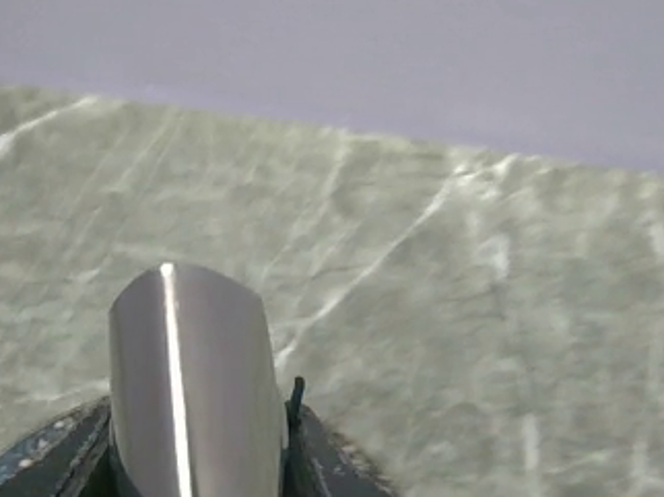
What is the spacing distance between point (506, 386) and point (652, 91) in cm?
18.3

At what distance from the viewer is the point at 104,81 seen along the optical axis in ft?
1.66

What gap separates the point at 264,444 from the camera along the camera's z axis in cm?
12.5

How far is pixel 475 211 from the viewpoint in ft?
1.66

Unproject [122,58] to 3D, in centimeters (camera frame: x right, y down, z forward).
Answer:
(-12.7, -11.4, 48.7)

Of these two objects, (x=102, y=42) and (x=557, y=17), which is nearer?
(x=557, y=17)

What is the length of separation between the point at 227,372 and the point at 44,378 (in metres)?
0.34

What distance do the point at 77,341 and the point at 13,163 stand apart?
12.2 centimetres

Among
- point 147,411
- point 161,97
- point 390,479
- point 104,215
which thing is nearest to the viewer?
point 147,411

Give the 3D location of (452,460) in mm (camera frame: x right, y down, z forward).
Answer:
(65, 116, 439)

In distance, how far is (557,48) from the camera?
1.492 ft

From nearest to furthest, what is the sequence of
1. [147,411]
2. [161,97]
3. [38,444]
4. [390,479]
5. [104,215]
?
[147,411]
[38,444]
[390,479]
[104,215]
[161,97]

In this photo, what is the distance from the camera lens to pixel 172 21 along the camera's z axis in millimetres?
458

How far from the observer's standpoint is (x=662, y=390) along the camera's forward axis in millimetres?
473

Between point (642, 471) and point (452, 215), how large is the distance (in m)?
0.18

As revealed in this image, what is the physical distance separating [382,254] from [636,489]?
0.19m

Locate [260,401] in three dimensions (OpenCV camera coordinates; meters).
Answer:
(-0.012, 0.025, 0.128)

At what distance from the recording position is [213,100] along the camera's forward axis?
510 mm

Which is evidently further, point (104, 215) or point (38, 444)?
point (104, 215)

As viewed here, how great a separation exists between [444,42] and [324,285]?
0.15 m

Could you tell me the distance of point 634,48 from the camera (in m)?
0.45

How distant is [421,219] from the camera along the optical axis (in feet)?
1.64

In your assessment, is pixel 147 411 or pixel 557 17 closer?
pixel 147 411
